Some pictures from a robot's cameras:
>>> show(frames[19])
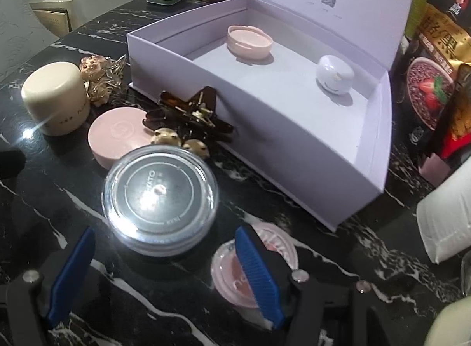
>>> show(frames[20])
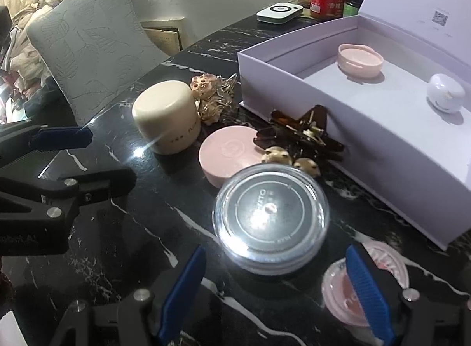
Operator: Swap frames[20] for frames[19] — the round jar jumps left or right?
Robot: Left.
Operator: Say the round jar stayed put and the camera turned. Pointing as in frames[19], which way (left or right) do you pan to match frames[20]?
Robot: Left.
